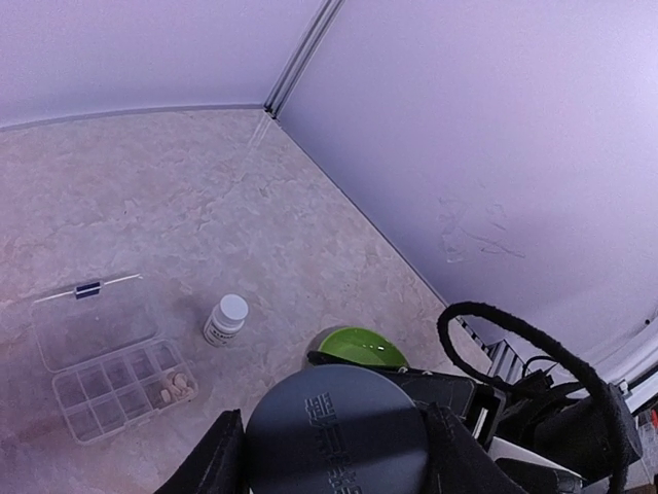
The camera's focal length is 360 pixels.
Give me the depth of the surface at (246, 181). 56.7 cm.
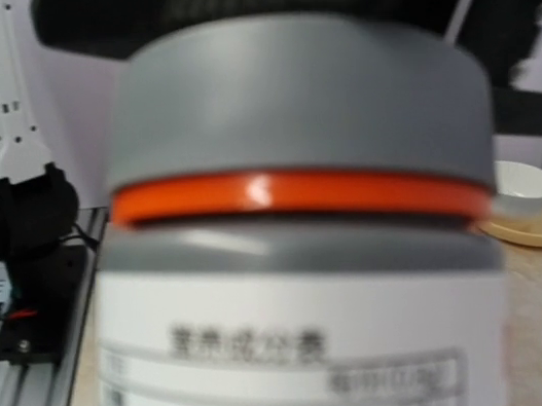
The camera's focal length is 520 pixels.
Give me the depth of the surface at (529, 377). 42.0 cm.
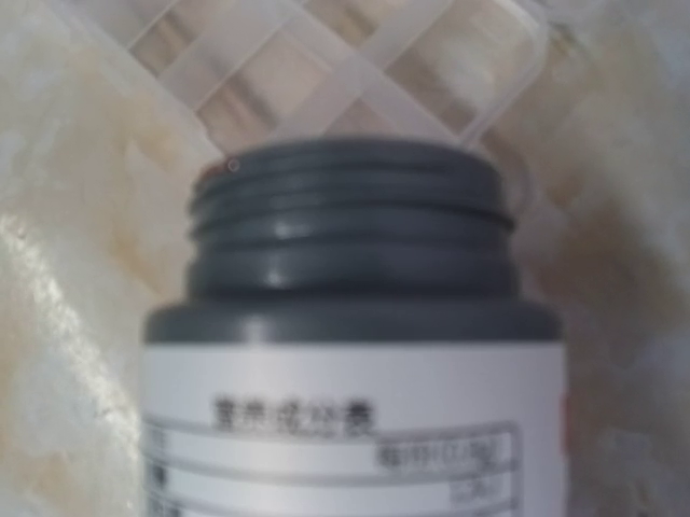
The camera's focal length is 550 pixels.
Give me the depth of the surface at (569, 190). 11.2 cm.
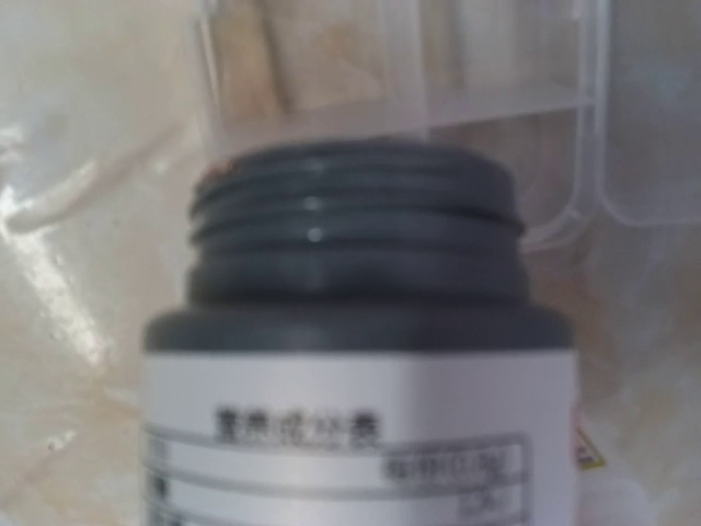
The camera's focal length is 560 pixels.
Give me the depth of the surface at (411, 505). 4.2 cm.
